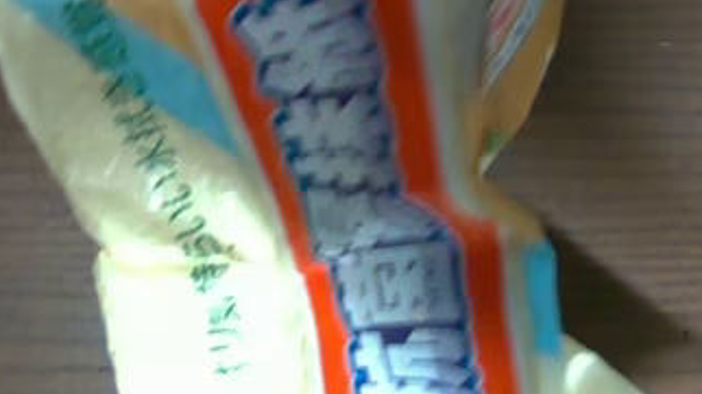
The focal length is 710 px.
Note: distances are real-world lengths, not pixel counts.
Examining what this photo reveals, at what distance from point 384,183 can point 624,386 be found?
0.212ft

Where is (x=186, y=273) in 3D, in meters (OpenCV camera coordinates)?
(-0.030, 0.014, 0.130)

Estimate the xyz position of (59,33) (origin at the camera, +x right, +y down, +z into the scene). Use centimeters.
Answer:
(-4.7, -2.6, 11.7)

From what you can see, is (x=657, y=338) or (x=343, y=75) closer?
(x=343, y=75)

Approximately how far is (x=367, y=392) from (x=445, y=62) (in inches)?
2.35

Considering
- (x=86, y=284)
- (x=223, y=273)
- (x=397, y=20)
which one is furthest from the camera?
(x=86, y=284)

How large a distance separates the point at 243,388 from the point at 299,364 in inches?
0.53

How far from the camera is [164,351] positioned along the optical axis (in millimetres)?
137

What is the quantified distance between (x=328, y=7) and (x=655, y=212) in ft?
0.33

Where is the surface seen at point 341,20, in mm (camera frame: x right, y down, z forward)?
(-1, -26, 105)

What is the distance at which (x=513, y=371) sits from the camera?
117 mm

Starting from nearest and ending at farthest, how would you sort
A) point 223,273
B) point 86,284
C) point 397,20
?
point 397,20 → point 223,273 → point 86,284

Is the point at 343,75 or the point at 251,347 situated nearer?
the point at 343,75

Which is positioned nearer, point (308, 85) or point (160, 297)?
point (308, 85)

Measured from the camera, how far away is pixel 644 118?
0.527ft

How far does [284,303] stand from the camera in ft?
0.42

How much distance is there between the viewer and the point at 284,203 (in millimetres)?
120

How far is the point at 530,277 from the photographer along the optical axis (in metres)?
0.11

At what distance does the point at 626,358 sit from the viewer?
168 millimetres

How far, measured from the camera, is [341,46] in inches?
4.19

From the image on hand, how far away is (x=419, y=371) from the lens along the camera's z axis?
0.12 metres

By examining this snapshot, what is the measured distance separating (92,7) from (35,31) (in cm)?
1.1

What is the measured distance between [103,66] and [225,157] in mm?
24
